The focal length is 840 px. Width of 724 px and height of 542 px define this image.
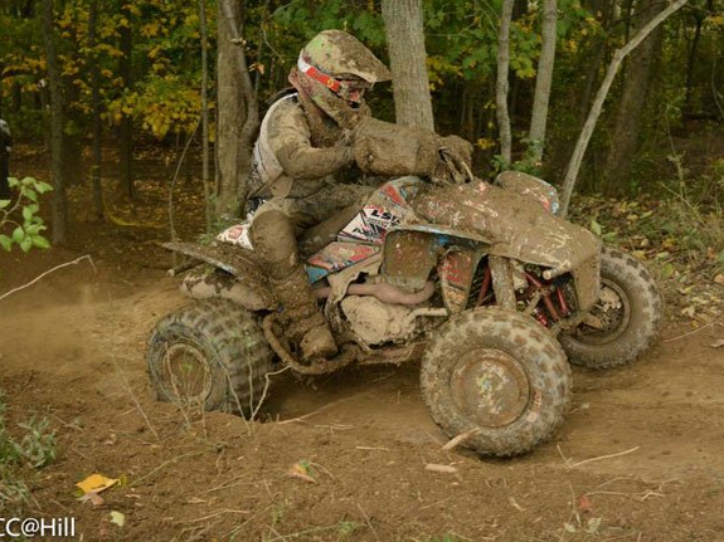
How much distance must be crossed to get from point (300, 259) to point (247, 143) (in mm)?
2763

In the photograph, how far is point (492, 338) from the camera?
15.2 feet

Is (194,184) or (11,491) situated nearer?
(11,491)

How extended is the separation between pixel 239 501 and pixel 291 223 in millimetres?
2167

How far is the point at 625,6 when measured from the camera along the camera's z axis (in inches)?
655

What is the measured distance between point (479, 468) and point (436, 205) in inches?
65.4

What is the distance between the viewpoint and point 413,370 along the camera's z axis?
643 cm

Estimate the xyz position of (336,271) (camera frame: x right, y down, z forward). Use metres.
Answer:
(-0.17, 0.00, 5.56)

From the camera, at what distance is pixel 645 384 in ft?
18.7

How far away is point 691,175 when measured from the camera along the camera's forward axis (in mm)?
13234

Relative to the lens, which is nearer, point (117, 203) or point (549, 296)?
point (549, 296)

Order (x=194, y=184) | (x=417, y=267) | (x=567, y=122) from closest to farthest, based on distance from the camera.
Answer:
(x=417, y=267) < (x=567, y=122) < (x=194, y=184)

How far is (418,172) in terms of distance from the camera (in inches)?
191

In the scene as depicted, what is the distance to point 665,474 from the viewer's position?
426 centimetres

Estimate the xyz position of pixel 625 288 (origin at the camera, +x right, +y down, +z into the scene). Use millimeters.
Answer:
(1780, 119, 5723)

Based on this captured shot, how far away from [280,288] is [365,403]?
3.56 ft

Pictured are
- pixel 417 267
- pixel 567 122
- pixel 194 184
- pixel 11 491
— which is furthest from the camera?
pixel 194 184

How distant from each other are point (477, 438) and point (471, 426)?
0.08 m

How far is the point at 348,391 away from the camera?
6.26 metres

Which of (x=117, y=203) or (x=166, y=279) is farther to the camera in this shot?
(x=117, y=203)

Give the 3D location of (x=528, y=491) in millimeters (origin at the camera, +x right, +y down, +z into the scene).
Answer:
(779, 1033, 3964)

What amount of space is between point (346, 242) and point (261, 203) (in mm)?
740

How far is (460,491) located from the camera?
397 cm
